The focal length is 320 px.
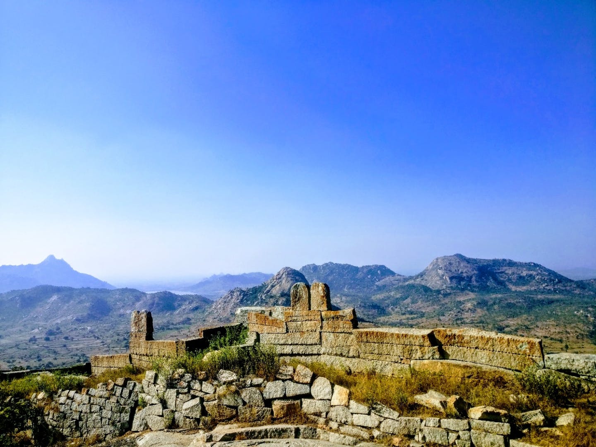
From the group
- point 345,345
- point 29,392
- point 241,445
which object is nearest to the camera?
point 241,445

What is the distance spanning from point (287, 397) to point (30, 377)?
12202 millimetres

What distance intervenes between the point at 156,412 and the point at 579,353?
33.2 ft

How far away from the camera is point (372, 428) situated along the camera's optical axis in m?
6.38

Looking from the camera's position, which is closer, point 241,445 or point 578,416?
point 578,416

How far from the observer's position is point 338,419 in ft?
22.3

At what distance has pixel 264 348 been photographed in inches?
356

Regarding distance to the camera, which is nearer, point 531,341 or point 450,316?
point 531,341

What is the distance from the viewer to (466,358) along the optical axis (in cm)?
719

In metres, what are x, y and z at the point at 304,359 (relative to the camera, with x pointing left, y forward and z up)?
(-0.19, 9.07, -3.86)

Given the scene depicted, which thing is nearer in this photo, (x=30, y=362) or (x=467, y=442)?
(x=467, y=442)

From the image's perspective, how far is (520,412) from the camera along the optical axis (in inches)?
224

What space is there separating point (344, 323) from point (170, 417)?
511cm

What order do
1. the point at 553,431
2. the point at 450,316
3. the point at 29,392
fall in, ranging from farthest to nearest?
the point at 450,316 > the point at 29,392 > the point at 553,431

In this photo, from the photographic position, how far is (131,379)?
32.4ft

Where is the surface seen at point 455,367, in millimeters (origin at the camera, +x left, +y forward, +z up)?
(-3444, 6980, -3145)

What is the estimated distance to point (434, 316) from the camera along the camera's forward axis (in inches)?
2781

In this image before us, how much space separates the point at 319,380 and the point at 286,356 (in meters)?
2.05

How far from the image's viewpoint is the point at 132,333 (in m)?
12.5

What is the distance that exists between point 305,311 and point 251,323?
6.76ft

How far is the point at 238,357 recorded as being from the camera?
8.78 m

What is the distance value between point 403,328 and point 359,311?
6604cm

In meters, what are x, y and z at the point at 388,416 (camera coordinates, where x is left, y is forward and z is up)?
(-1.77, 6.23, -3.77)
